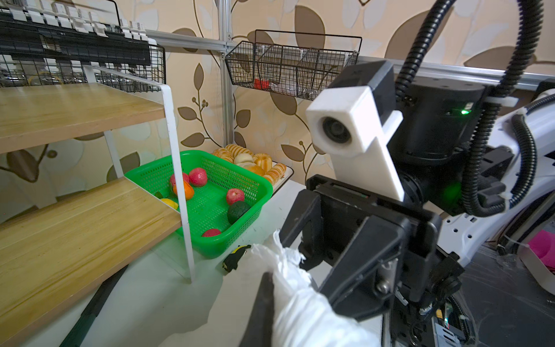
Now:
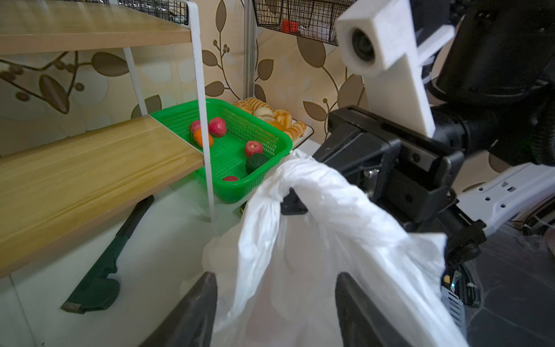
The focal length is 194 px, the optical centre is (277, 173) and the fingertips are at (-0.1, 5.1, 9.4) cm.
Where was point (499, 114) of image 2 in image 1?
[434, 172]
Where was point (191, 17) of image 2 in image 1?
[165, 97]
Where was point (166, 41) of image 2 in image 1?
[140, 120]
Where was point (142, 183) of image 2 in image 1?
[113, 255]
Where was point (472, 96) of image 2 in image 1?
[412, 159]
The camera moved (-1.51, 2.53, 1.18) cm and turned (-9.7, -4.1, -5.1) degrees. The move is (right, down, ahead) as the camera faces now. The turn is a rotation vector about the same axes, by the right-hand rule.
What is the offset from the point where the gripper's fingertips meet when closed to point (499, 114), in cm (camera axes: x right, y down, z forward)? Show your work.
Same point in image 1: (434, 172)
Lens distortion: small, but non-square pixels can throw off triangulation
Depth ~ 15.8 cm
Right of the camera ~ 18.2 cm
Down from the camera ~ -4.6 cm
From the fingertips = (right, down, depth) - fingertips = (18.2, -4.6, 15.8) - (-0.1, 5.1, 9.4) = (18.3, -9.7, 6.4) cm
Is that point where the fingertips would close? no
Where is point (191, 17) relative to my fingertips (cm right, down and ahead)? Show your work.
Same point in image 1: (165, 97)
Lens distortion: small, but non-square pixels can throw off triangulation
Depth ~ 20.9 cm
Right of the camera ~ -9.3 cm
Down from the camera ~ -15.8 cm
From the fingertips = (right, down, depth) - fingertips = (-9.3, -15.8, 20.9) - (-0.1, 5.1, 9.4) = (-9.2, -20.9, 11.5) cm
Is that point where the fingertips would close? no
